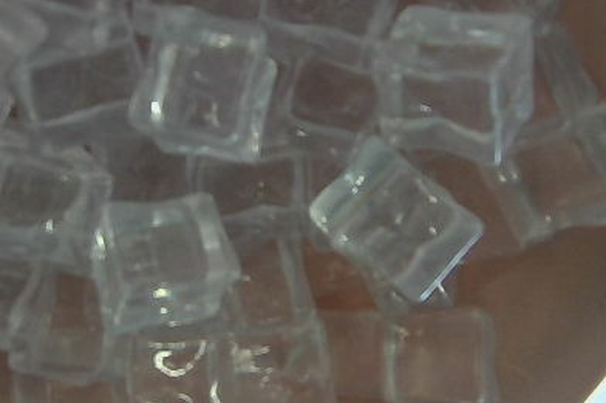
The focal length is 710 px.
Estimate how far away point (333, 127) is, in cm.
15.0
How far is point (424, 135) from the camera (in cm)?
13.9
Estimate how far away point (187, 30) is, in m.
0.128
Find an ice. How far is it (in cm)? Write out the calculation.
Pixel: (453, 71)
Edge pixels: (376, 78), (532, 91)
Size in the image = √((532 − 376)² + (91 − 78)²) = 157 px
Real size ≈ 2.9 cm
Distance = focal length × real size / size in the image = 710 × 2.9 / 157 = 13.1 cm
